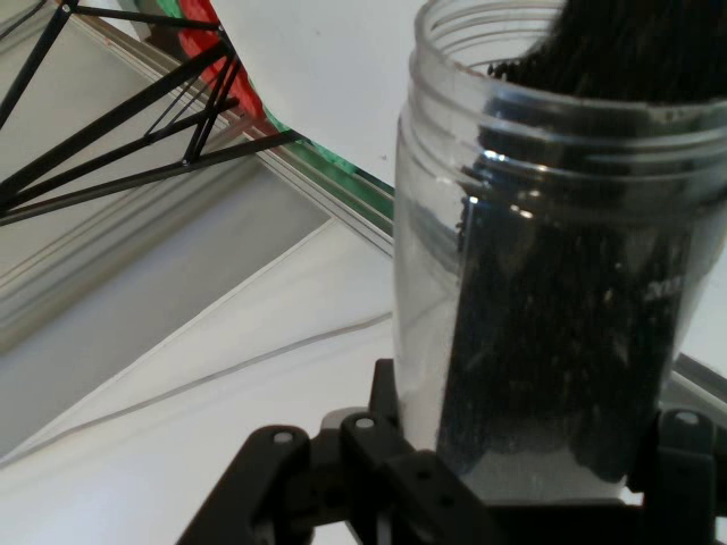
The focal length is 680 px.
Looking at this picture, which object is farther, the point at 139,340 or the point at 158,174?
the point at 139,340

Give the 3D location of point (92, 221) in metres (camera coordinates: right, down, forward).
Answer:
(-0.452, -0.084, 1.153)

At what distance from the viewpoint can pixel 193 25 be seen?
93.7 centimetres

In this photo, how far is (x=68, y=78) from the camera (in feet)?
5.88

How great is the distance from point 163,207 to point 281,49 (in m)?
0.54

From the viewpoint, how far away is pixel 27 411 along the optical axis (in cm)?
93.9

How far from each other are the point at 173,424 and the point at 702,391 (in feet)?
1.98

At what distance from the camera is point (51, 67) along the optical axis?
6.092 ft

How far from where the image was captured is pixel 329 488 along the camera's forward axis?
0.437 ft

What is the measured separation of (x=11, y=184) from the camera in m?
0.88

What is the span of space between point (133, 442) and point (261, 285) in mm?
262

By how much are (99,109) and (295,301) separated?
3.320ft

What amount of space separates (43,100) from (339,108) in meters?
1.37

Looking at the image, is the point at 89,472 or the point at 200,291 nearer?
the point at 89,472

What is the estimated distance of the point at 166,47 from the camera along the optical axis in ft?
5.13

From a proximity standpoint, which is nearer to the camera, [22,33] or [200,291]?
[200,291]

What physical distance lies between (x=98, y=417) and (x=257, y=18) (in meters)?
0.53

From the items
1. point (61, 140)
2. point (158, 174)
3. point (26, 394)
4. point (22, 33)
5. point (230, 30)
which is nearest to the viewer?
point (230, 30)

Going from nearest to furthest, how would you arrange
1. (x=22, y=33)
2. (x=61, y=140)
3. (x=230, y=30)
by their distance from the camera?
(x=230, y=30) < (x=61, y=140) < (x=22, y=33)

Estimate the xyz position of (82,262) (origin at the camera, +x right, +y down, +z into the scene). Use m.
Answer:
(-0.459, -0.015, 1.128)

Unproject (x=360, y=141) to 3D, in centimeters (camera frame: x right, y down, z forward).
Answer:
(-0.3, -12.6, 66.0)

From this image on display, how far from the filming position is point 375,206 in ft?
2.85

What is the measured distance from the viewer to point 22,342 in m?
1.06
